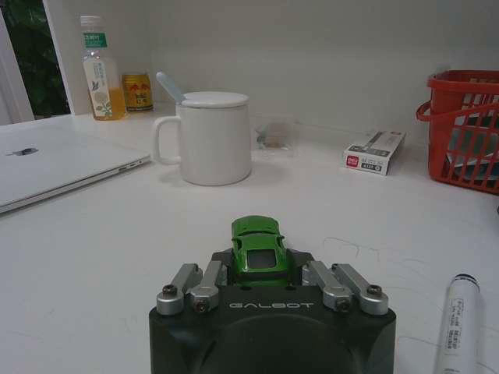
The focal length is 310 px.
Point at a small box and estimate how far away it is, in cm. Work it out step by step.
Pixel: (374, 152)
Endpoints: (349, 145), (394, 154)
Apparent size = √((394 − 349)² + (154 − 145)²) = 46 px
Physical size ≈ 5.8 cm
Depth = focal length × physical size ÷ apparent size = 310 × 5.8 ÷ 46 = 39.1 cm
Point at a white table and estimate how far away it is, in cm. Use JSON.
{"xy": [110, 234], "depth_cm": 26.9}
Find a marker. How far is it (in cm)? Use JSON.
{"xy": [456, 324], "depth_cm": 16.8}
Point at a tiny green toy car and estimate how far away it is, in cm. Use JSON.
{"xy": [256, 243], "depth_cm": 20.3}
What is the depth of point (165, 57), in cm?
80.6
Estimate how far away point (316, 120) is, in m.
0.606
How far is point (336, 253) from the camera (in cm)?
24.2
